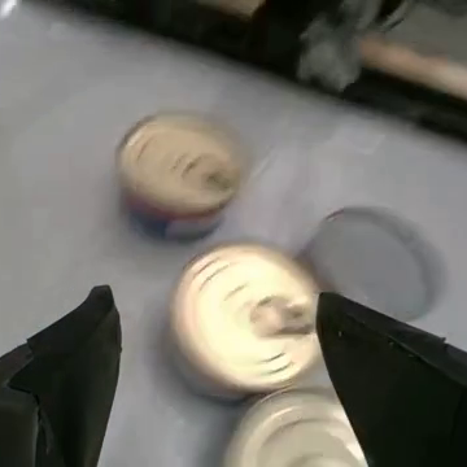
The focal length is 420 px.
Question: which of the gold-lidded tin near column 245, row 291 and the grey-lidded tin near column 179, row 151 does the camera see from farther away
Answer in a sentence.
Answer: The more distant is the grey-lidded tin.

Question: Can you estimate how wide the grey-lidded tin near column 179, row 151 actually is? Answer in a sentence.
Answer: That'd be about 3.2 inches.

